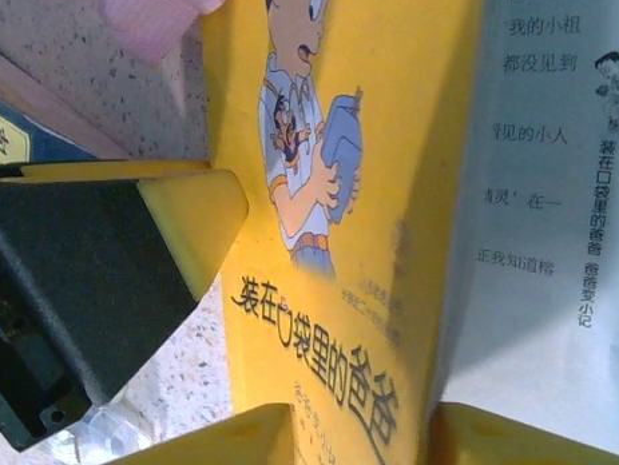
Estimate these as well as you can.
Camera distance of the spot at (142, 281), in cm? 13.5 centimeters
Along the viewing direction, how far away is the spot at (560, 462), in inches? 2.6 inches
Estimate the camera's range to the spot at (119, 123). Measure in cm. 22.9 centimeters
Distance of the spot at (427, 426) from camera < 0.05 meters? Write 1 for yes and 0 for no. 0
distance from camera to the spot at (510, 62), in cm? 13.3 centimeters
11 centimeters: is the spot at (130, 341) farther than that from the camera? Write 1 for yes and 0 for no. 1
